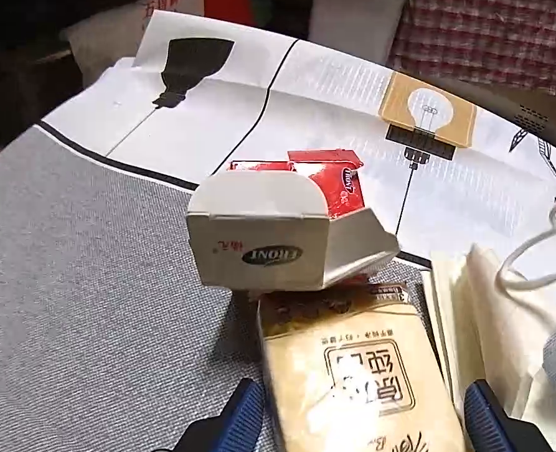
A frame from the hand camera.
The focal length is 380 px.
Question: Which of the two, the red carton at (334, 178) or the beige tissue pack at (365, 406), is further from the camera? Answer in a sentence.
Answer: As for the red carton at (334, 178) and the beige tissue pack at (365, 406), the farther away is the red carton.

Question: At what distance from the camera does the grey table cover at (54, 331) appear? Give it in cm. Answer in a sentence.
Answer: Seen from the camera, the grey table cover at (54, 331) lies at a depth of 13.1cm.

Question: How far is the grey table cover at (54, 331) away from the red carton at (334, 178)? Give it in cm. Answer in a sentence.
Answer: Taking depth into account, the grey table cover at (54, 331) and the red carton at (334, 178) are 13.1cm apart.

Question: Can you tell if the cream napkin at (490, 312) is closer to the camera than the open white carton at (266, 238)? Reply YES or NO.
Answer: NO

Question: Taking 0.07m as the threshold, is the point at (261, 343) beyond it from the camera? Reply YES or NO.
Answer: YES

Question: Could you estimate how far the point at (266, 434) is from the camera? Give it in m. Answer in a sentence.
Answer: The camera sees the point at (266, 434) at a depth of 0.111m.

